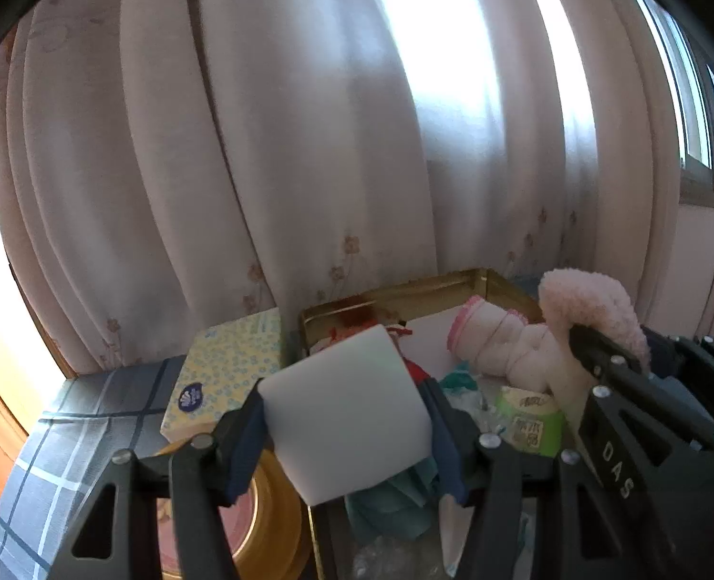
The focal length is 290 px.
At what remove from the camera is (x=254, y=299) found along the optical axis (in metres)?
0.302

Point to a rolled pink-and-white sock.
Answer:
(493, 342)

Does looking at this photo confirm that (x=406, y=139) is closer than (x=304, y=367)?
No

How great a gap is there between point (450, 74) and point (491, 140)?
3.21 inches

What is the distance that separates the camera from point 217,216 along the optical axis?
24.9 cm

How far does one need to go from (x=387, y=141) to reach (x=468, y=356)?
19.4 cm

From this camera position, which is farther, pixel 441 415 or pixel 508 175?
pixel 508 175

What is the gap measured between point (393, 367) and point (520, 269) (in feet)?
1.033

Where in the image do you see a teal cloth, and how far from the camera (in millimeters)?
(398, 500), 101 millimeters

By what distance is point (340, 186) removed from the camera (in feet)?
0.851

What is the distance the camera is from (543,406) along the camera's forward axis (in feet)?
0.462

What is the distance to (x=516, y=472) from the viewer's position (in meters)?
0.059

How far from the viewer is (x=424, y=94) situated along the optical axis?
23.6 cm

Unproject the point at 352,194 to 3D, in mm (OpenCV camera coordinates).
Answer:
(-4, -89, 264)

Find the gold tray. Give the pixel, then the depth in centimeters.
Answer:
[402, 292], 28.4 centimeters

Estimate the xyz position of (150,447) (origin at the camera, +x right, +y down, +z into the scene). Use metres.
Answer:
(-0.183, 0.137, 0.184)

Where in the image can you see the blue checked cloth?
(54, 452)

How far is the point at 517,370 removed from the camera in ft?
0.548

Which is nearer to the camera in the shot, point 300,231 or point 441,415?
point 441,415

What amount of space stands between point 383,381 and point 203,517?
0.238 feet

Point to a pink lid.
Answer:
(239, 519)

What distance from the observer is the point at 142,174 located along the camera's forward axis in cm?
20.5

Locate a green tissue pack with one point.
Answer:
(531, 426)
